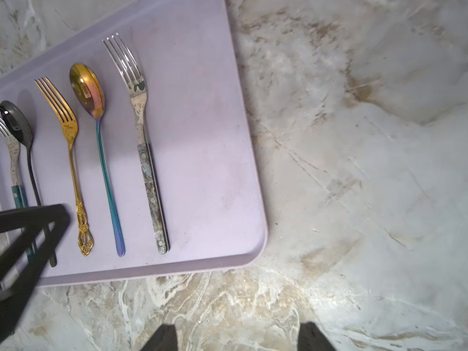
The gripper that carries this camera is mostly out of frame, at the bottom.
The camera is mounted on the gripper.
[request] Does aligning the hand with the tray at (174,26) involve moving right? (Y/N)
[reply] N
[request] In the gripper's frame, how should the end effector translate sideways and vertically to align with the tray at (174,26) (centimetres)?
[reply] You'd move 6.8 centimetres left and 12.0 centimetres up.
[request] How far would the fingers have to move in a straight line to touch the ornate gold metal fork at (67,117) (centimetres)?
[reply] Distance is 32.6 centimetres.
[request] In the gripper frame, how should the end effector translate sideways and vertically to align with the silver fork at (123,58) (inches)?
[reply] Go 5.2 inches left and 3.7 inches up.
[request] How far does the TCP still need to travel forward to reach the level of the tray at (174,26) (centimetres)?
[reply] Roughly 23.2 centimetres.
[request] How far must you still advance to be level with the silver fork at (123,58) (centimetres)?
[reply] Estimated 24.5 centimetres.
